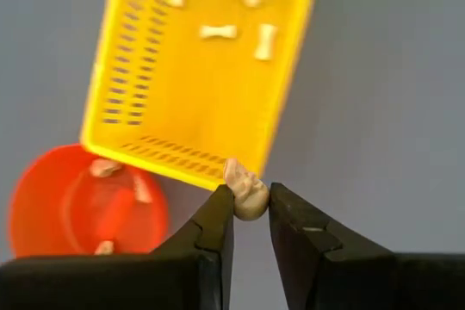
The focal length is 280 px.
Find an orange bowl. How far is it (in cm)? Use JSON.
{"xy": [84, 211], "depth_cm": 24.2}
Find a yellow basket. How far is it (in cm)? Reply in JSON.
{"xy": [205, 77], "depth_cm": 21.4}
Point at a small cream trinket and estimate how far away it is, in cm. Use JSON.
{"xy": [244, 191], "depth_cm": 10.0}
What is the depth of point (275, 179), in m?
0.210
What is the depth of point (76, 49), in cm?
23.8
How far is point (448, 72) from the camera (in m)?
0.182
